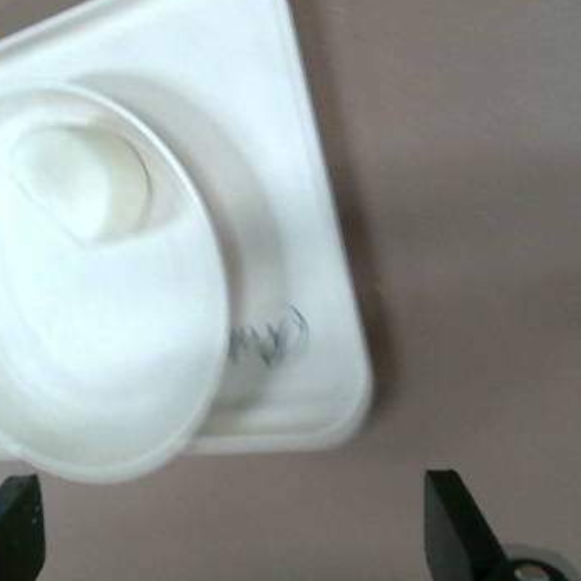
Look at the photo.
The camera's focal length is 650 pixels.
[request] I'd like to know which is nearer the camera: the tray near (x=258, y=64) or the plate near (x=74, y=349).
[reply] the tray
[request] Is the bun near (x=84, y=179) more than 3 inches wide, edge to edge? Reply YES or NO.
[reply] NO
